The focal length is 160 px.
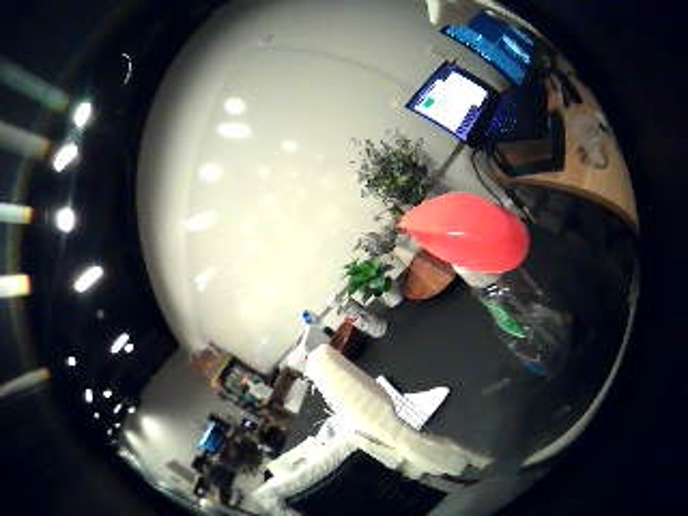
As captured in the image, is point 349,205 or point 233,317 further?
point 233,317

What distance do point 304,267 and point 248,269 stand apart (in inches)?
17.37

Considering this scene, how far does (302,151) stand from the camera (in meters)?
0.636

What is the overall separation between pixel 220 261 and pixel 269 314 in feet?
1.836

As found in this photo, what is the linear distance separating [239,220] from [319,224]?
0.518 m

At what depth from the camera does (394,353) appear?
0.416 m

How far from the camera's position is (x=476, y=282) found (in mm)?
84

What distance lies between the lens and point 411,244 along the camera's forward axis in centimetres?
69.6

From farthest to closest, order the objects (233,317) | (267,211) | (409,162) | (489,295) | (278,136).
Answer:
(233,317) → (267,211) → (278,136) → (409,162) → (489,295)

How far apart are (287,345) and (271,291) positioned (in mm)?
581

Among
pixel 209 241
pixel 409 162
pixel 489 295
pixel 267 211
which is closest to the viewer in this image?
pixel 489 295

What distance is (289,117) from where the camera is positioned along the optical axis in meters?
0.575

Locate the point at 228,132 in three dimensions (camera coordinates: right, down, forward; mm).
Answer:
(-638, -697, 650)

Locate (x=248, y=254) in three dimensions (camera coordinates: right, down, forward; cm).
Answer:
(-59.8, -0.3, 95.4)

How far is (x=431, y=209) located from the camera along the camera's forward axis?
84mm

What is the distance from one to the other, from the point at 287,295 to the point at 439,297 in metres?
0.884

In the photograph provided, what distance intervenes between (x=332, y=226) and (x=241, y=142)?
67.9cm

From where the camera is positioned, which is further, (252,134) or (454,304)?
(252,134)

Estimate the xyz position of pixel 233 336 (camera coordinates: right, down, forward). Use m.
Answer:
(-1.199, 0.897, 1.467)

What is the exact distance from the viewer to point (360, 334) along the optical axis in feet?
2.000

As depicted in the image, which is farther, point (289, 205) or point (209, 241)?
point (209, 241)

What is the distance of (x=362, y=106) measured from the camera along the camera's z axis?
1.641 feet

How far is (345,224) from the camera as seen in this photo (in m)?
0.734
